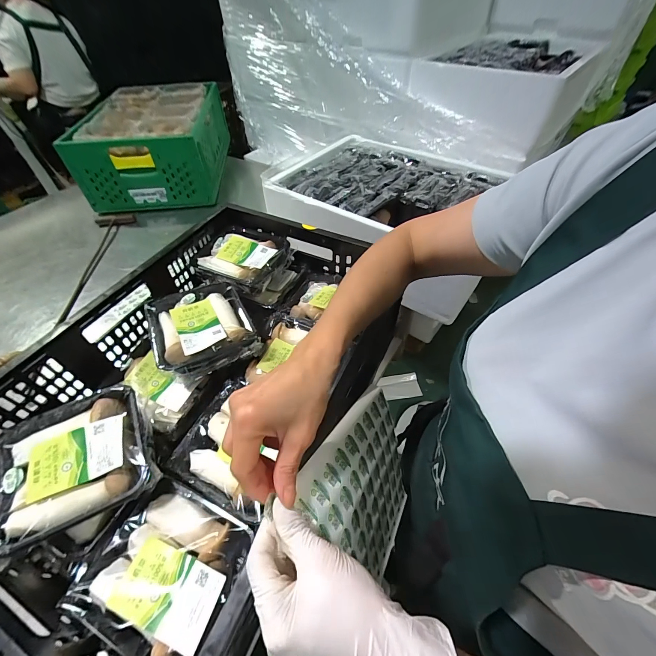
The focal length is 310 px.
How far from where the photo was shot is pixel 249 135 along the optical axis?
131.9 centimetres

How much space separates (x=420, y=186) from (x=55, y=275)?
96.9 centimetres

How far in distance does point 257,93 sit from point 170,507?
1.387m

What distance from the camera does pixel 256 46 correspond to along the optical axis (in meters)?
1.080

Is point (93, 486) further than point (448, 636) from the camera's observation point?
Yes

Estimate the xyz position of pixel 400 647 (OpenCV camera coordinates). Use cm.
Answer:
(4.5, 19.7, 19.2)

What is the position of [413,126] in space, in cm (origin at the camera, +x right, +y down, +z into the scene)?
(25.6, -59.9, 92.7)

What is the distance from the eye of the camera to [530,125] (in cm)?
80.5

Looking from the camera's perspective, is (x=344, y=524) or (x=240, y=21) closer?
(x=344, y=524)

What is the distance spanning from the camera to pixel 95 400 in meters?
0.381

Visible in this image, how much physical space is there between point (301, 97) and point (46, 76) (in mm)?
1348

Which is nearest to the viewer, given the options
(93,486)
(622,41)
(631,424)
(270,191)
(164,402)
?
(631,424)

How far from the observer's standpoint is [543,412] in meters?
0.207

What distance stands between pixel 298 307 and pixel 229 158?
97.3 centimetres

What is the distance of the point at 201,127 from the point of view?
41.07 inches

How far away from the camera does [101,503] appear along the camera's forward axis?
1.084 ft

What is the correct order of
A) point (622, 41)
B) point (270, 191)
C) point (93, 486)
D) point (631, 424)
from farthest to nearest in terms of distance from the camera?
point (622, 41)
point (270, 191)
point (93, 486)
point (631, 424)

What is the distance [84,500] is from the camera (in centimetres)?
32.9

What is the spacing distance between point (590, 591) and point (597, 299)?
16.3cm

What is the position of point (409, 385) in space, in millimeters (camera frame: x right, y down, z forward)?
(379, 265, 1444)

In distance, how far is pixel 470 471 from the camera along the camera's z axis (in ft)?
0.819

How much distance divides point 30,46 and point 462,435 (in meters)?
2.144

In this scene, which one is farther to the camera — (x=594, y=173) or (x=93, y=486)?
(x=93, y=486)
